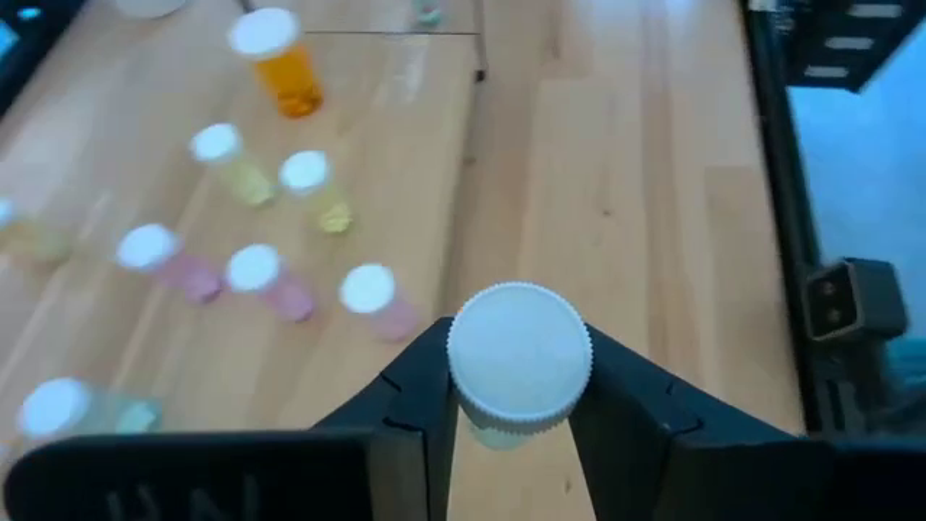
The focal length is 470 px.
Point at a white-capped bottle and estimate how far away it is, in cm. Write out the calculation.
Position in the image: (517, 355)
Edge pixels: (485, 290), (553, 426)
Size in the image = √((553 - 485)² + (426 - 290)²) = 152 px
Real size ≈ 2.8 cm
Depth = focal length · real size / size in the image = 470 · 2.8 / 152 = 8.7 cm
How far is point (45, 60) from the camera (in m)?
0.495
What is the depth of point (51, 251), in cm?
37.6
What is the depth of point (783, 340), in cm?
31.8
